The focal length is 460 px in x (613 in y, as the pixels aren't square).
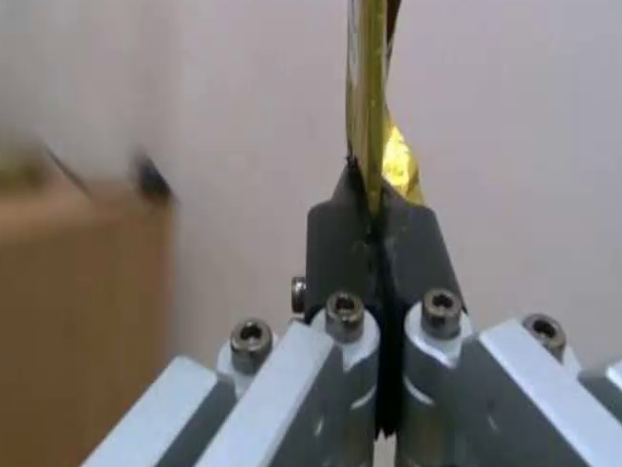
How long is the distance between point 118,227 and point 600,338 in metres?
0.674

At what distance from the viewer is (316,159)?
0.723m

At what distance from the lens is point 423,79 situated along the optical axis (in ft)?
2.264

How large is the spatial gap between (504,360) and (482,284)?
668mm

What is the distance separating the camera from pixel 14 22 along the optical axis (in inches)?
30.48

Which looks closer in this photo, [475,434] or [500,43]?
[475,434]

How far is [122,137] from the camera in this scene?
764 mm

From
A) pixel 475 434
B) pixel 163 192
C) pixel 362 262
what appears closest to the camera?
pixel 475 434

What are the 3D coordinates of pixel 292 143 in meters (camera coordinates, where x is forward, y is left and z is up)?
(0.726, 0.028, 0.107)

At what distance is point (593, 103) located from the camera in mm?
655

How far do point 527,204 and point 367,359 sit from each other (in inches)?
26.32

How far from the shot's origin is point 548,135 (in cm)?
66.9

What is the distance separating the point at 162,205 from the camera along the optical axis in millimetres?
627

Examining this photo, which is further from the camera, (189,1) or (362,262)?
(189,1)

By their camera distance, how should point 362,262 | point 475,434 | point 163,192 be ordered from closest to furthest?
point 475,434, point 362,262, point 163,192

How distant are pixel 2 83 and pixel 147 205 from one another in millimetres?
408

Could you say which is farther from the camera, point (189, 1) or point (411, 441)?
point (189, 1)

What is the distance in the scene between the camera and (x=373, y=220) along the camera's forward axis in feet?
0.416

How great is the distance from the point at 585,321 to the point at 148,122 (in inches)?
28.13

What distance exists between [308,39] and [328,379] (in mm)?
673

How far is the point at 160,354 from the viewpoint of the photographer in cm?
68.0

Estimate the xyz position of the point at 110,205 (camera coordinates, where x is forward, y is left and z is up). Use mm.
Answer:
(540, 231, 25)

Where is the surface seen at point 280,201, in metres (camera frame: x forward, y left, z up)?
(0.736, 0.048, 0.039)
